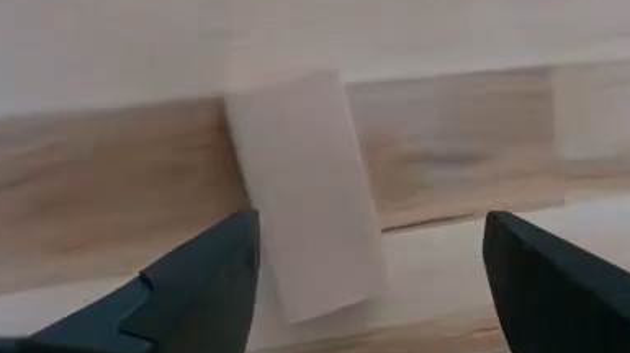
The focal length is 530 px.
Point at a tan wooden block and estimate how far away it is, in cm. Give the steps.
Position in the image: (303, 193)
Edges: (280, 81), (340, 308)
Size in the image = sqrt((340 - 280)**2 + (308 - 81)**2) = 235 px
Actual size ~ 6.3 cm
Distance from the camera = focal length * actual size / size in the image = 530 * 6.3 / 235 = 14.2 cm
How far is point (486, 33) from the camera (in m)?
0.152
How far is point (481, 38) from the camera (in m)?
0.152
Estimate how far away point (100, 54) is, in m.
0.130
